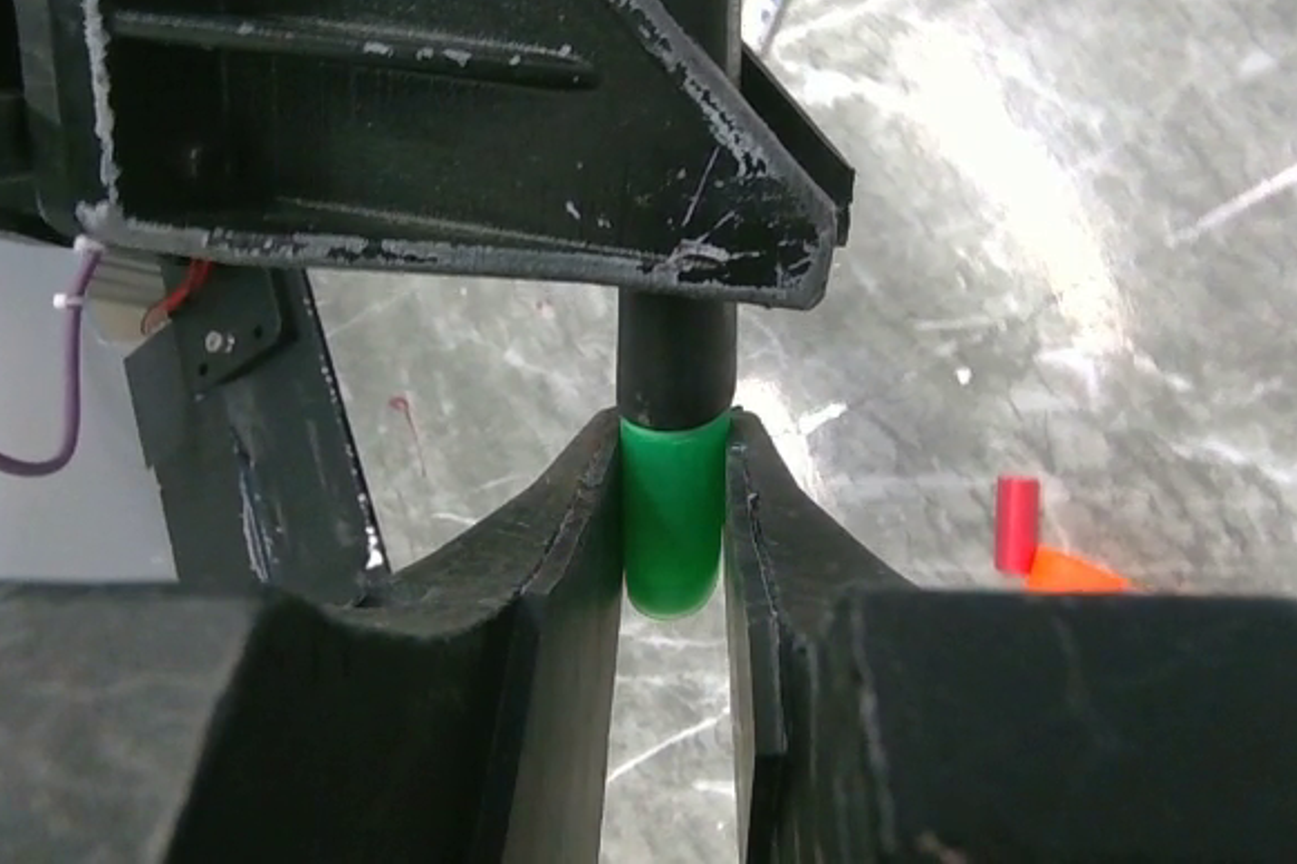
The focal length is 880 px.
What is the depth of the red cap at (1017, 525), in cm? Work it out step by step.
Actual size ≈ 3.0 cm
Edges: (1017, 476), (1017, 574)
Size in pixels = 574 − 476 = 98 px
Distance from the camera = focal length × actual size ÷ size in pixels = 880 × 3.0 ÷ 98 = 26.9 cm
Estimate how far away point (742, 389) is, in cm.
33.1
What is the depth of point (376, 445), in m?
0.398
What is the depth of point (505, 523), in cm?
9.6
